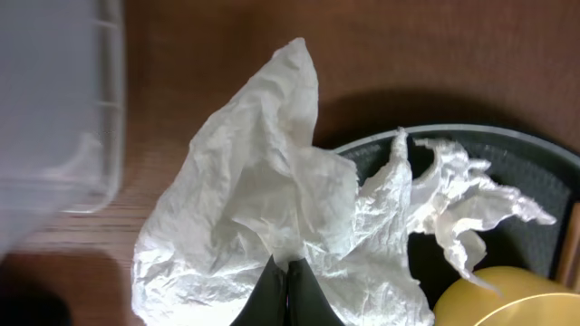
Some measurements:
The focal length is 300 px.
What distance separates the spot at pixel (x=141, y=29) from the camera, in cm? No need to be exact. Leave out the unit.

18

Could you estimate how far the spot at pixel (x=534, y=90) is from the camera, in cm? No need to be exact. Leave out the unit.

20

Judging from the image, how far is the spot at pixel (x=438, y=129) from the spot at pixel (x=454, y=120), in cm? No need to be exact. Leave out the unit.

3

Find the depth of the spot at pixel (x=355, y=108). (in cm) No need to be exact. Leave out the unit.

19

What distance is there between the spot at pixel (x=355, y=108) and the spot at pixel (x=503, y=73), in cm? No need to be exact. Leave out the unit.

10

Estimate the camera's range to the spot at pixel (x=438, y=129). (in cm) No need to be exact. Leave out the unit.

18

